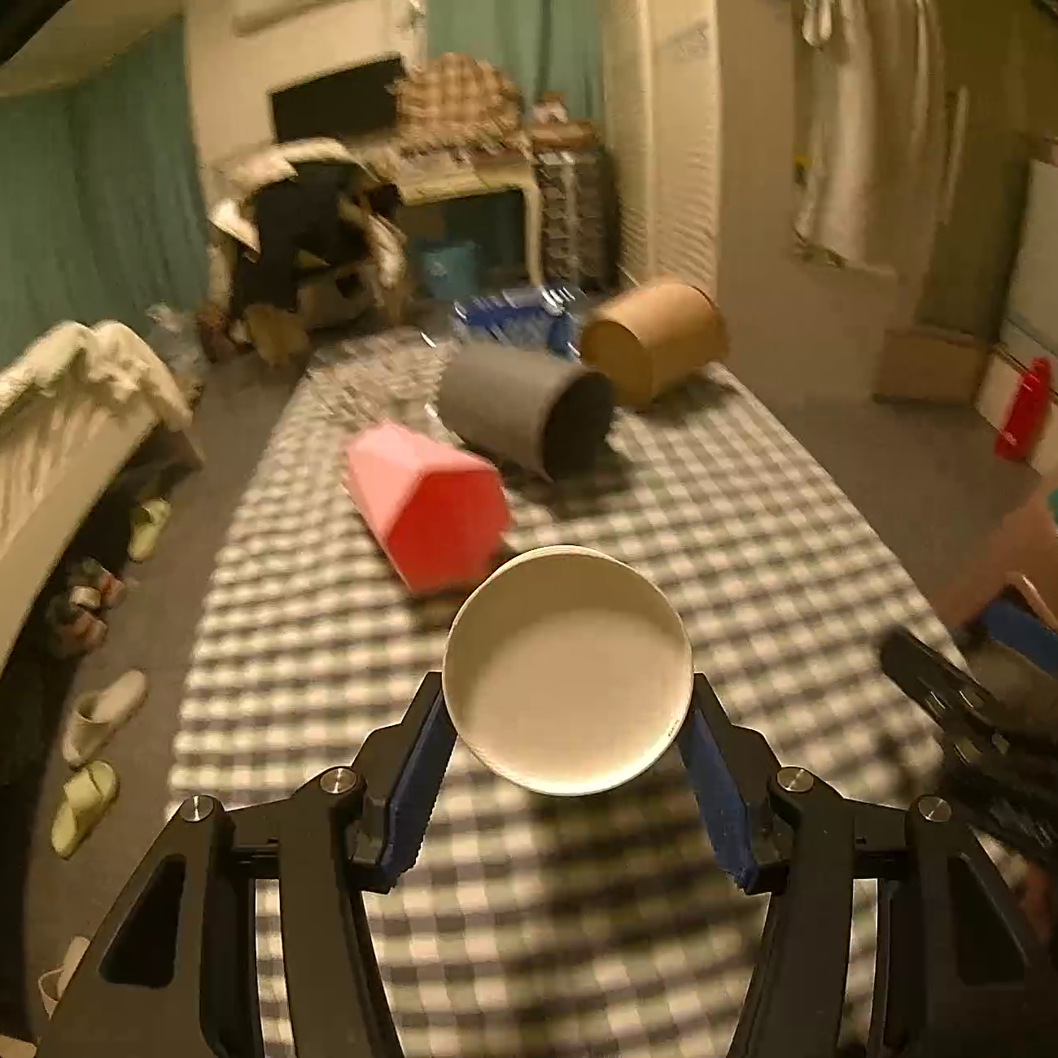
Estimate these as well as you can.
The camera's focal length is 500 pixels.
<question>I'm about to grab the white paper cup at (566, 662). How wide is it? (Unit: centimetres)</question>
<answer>5.4 centimetres.</answer>
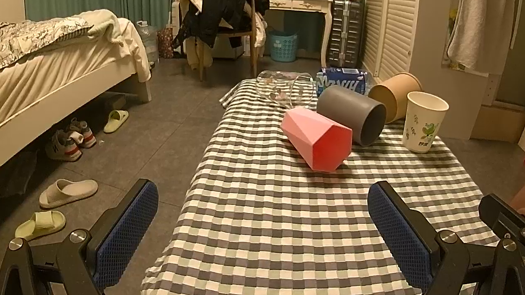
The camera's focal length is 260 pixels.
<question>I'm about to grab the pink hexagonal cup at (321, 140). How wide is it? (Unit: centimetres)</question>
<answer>5.7 centimetres.</answer>
